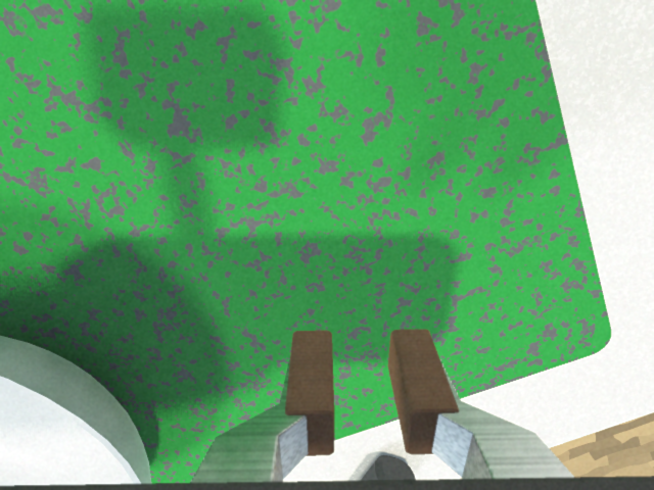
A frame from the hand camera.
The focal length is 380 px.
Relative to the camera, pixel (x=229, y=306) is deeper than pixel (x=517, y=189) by 2.5 centimetres.
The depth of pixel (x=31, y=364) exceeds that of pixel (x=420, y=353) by 3.9 centimetres.
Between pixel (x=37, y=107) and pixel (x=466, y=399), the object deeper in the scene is pixel (x=466, y=399).
